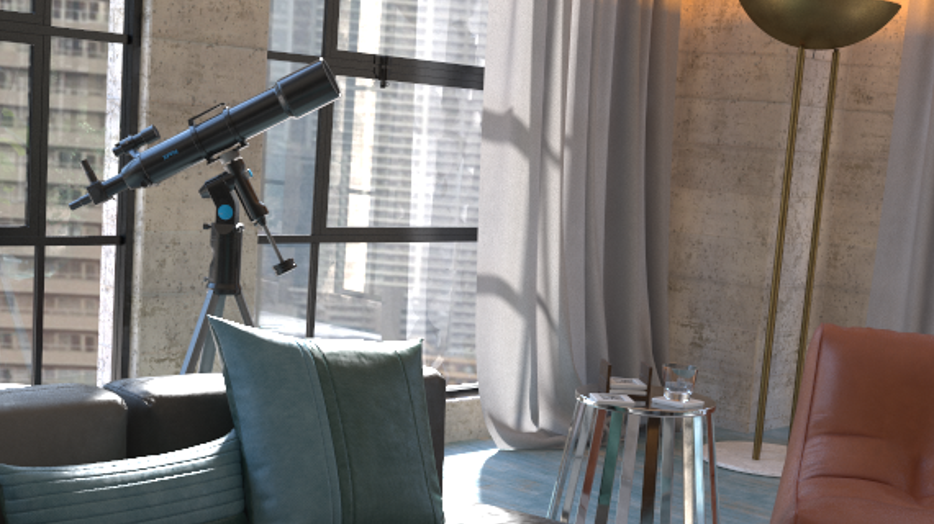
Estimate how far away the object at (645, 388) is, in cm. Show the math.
Edge pixels: (589, 394), (701, 399)
Actual span ~ 28.3 cm
Span in the image = sqrt((701 - 589)**2 + (399 - 394)**2) = 112 px
Focal length ~ 1450 px
Distance = focal length * actual span / span in the image = 1450 * 28.3 / 112 = 366.4 cm
